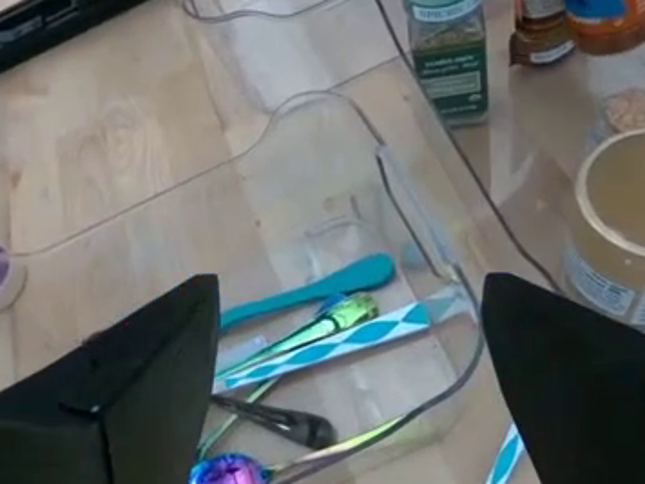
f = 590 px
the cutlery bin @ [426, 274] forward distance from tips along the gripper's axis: 21.6 cm
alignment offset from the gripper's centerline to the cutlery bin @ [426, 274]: Right by 6.9 cm, then down by 11.2 cm
